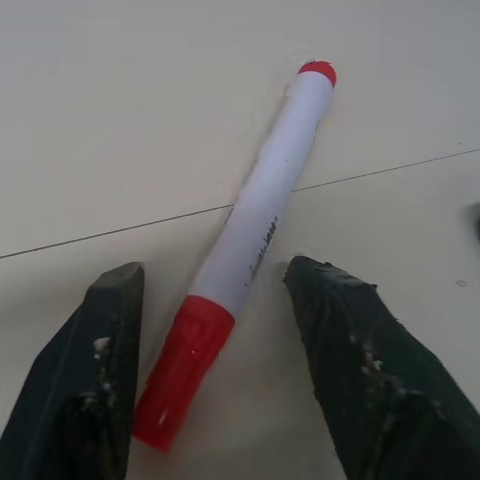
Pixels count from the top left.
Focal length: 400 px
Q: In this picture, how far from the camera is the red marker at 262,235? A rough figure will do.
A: Roughly 10 cm.
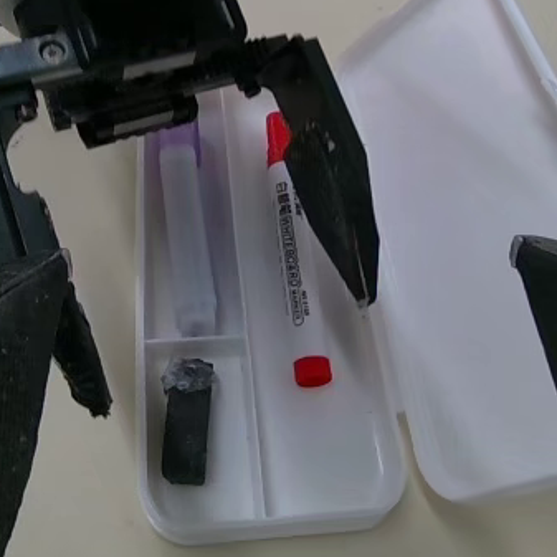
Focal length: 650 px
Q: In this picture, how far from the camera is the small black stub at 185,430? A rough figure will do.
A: Roughly 22 cm.
